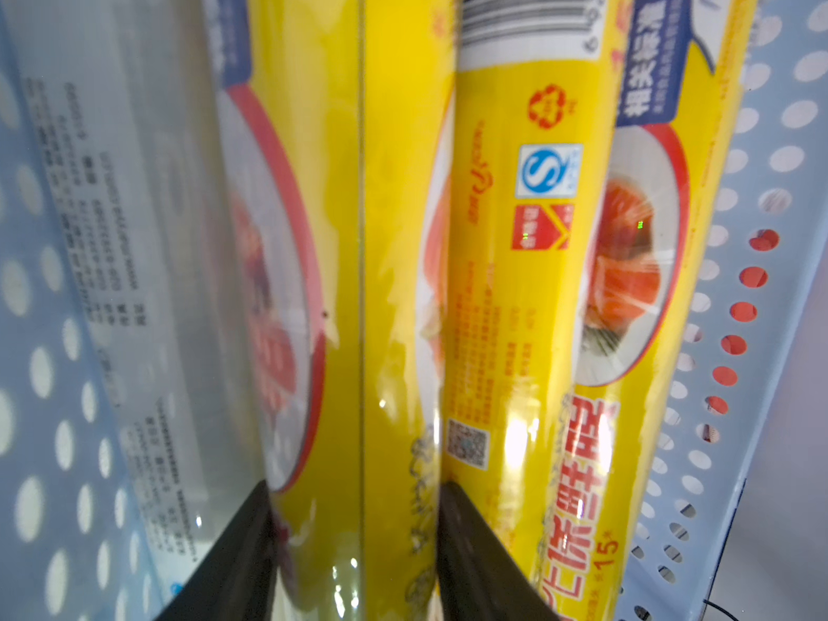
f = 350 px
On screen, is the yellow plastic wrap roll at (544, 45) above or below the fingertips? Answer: The yellow plastic wrap roll at (544, 45) appears above the fingertips in the shot.
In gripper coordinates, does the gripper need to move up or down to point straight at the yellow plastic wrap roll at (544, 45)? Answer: Move up.
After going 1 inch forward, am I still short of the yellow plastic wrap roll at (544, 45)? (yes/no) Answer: No.
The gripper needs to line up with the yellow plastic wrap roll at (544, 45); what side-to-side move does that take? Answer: Just about 0.033 meters to the right.
